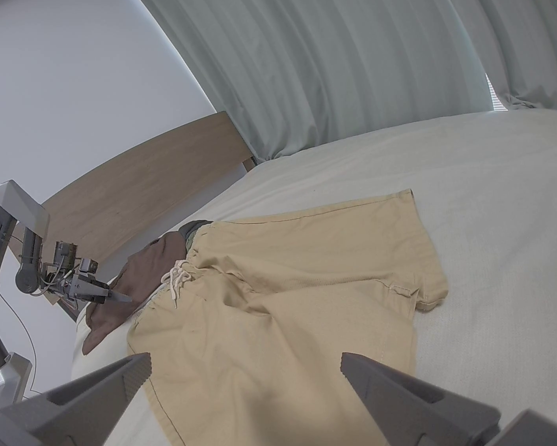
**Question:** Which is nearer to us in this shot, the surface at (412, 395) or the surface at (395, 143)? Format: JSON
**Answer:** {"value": "surface at (412, 395)"}

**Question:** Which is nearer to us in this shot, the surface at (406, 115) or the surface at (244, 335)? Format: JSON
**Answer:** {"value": "surface at (244, 335)"}

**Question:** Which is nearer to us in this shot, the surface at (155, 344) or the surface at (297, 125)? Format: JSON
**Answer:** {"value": "surface at (155, 344)"}

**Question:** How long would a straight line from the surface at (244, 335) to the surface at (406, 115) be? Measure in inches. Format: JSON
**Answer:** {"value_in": 46.1}

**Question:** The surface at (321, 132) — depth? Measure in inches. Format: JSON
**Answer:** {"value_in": 45.9}

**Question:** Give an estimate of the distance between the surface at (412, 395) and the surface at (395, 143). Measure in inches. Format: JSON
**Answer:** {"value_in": 30.5}

